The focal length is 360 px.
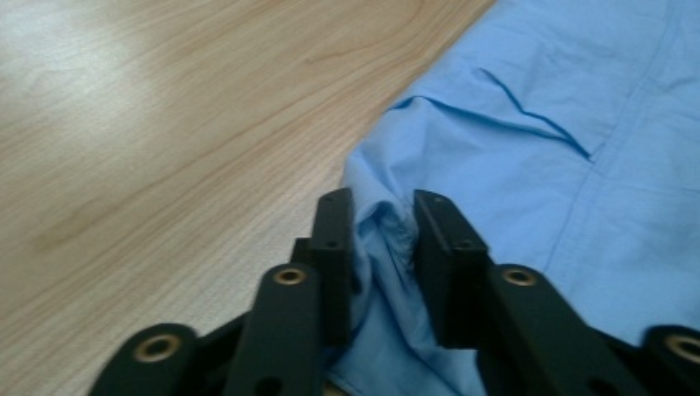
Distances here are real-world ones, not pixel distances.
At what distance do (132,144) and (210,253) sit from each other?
5.1cm

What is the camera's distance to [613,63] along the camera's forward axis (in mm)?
178

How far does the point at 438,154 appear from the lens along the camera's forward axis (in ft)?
0.392

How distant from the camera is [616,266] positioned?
0.344ft

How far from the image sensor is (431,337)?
0.084m

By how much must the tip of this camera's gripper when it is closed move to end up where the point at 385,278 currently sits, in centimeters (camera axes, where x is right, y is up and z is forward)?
(-0.1, -1.2, -2.4)

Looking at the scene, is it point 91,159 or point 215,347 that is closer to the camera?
point 215,347

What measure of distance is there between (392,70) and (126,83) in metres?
0.111

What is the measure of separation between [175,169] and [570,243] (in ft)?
0.420

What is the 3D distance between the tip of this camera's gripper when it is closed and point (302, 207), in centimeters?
2.7

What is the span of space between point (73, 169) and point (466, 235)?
0.121 metres

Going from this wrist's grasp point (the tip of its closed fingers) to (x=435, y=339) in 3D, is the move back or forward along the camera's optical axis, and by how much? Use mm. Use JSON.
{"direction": "back", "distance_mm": 30}

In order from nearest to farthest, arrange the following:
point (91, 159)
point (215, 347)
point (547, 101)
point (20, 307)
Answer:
point (215, 347) → point (20, 307) → point (91, 159) → point (547, 101)

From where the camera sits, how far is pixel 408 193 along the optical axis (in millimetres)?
103

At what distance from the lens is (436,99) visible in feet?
0.419

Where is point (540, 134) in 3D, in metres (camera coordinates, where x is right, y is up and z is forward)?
(0.076, 0.025, 0.142)

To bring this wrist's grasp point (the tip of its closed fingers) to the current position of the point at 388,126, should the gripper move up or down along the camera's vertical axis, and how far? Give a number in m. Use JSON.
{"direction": "up", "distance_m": 0.031}

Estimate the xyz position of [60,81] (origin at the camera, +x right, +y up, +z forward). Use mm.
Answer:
(-108, 44, 133)

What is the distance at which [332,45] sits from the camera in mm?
170

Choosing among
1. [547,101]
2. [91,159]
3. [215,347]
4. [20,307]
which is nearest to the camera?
[215,347]

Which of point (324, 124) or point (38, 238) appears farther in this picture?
point (324, 124)

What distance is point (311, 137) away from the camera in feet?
0.449

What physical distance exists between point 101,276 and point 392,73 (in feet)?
0.447

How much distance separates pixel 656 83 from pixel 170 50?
0.761 feet

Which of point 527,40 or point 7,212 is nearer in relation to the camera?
point 7,212

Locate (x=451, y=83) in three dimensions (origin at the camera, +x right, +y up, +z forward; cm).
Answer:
(3.8, 4.3, 13.4)

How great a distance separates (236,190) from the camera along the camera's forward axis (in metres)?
0.120
